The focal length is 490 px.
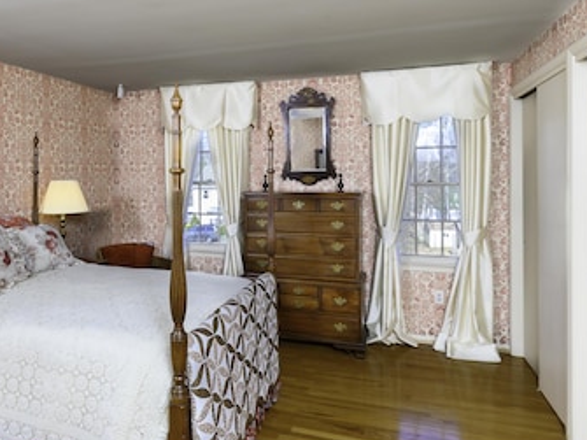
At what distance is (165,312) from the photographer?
92.9 inches

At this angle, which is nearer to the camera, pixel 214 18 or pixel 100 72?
pixel 214 18

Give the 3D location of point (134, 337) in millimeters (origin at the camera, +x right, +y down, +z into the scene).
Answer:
(-689, 502, 2029)

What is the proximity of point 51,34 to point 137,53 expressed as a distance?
677 mm

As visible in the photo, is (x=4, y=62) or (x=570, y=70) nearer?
(x=570, y=70)

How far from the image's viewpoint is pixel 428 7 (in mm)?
2909

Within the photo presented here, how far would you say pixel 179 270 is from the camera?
196 cm

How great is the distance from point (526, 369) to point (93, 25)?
402cm

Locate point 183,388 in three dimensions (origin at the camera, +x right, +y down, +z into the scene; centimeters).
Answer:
(-44, 66, 190)

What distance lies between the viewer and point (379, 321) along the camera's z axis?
4.67m

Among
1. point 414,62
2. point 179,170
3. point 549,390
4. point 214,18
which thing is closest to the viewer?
point 179,170

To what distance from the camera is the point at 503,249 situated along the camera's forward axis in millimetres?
4486

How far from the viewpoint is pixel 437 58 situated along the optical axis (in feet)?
13.5

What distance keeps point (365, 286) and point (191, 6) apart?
280cm

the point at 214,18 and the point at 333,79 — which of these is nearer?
the point at 214,18

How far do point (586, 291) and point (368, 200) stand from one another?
82.7 inches

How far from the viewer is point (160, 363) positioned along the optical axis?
1.94 m

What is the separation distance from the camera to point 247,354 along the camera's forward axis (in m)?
2.68

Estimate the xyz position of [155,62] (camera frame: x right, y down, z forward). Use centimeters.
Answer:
(-112, -126, 382)

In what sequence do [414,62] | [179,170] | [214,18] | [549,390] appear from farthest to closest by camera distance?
[414,62] > [549,390] > [214,18] > [179,170]

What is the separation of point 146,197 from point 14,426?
332 centimetres

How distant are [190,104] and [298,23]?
2.10 metres

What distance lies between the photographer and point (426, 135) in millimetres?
4694
